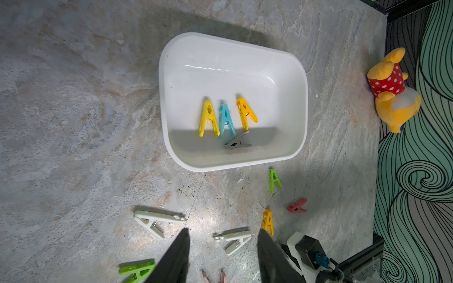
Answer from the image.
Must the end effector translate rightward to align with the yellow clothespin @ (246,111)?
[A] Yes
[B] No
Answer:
A
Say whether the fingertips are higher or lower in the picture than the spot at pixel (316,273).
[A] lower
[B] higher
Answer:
B
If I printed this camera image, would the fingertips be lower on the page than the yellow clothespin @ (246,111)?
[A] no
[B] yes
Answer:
B
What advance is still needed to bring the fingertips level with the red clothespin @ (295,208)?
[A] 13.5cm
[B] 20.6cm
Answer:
B
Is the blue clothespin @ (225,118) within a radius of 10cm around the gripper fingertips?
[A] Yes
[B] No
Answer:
B
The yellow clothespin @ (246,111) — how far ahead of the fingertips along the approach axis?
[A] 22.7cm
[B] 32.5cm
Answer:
A
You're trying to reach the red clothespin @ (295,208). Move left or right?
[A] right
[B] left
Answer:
A
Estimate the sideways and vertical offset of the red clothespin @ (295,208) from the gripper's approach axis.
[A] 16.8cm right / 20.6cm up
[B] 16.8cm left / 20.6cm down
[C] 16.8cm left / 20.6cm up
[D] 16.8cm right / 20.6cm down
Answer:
D
